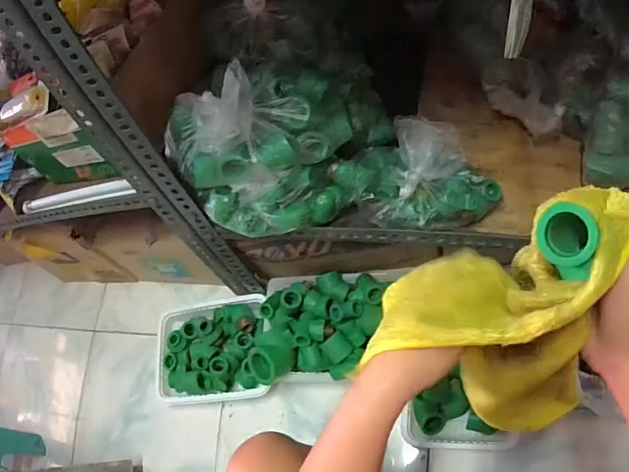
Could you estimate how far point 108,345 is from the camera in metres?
1.012

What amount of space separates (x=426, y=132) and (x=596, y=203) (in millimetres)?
312

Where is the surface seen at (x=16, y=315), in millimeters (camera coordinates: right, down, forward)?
(-946, 188, 1201)

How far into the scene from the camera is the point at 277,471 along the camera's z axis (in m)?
0.370

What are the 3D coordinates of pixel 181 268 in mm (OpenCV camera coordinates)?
(-291, 62, 968)

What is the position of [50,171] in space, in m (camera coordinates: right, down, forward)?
(-0.492, -0.139, 0.744)

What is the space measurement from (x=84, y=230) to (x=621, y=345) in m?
0.928

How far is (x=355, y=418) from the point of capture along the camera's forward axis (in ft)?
0.990

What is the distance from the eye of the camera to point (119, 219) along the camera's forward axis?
809mm

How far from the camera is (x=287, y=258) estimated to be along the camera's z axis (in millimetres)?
799

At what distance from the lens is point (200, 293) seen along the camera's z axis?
3.471 ft

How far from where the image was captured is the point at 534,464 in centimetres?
64.4

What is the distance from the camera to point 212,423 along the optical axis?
858mm

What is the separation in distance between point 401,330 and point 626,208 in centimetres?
18.8

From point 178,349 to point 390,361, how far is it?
2.396ft

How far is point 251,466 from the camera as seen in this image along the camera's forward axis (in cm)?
37.3
